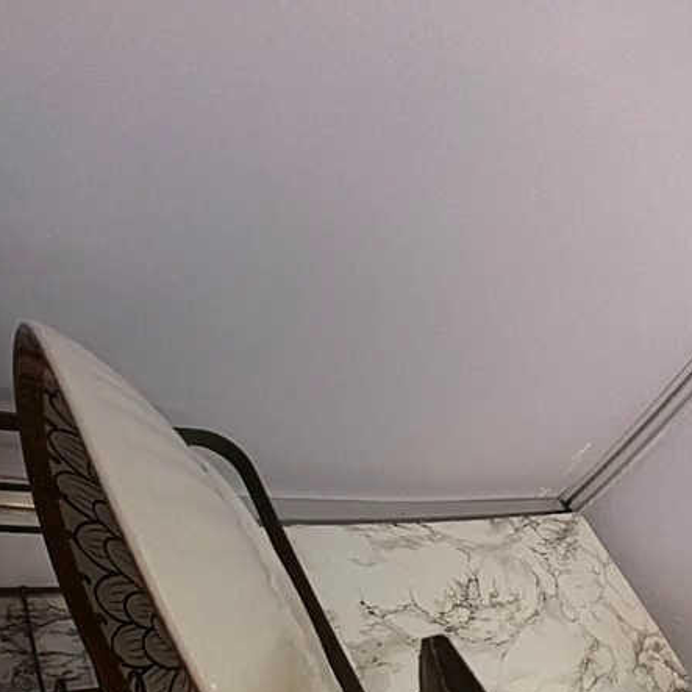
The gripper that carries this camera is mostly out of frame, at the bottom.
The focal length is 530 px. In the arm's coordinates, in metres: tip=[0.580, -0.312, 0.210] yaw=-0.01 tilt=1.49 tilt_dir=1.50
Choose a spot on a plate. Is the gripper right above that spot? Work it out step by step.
Plate: at (178, 578)
Spot straight below the gripper: below the image
Error right in the image ≈ -0.040 m
Error up in the image ≈ -0.013 m, after correcting for the viewing angle (in raw pixels, the point is above the landing spot)
Image right, in the arm's axes = (cos(yaw), sin(yaw)) = (cos(-0.01), sin(-0.01)) = (1.000, -0.010)
Image up, in the arm's axes = (-sin(yaw), cos(yaw)) = (0.010, 1.000)
Move = error right × image right + error up × image up = -0.040 × (1.000, -0.010) + (-0.013) × (0.010, 1.000) = (-0.040, -0.013) m
Target = tip + move = (0.580, -0.312) + (-0.040, -0.013) = (0.540, -0.325) m
Length of the move = √((-0.040)² + (-0.013)²) = 0.042 m
Lined up (within 0.02 m)? 0.042 ≥ 0.02, so no
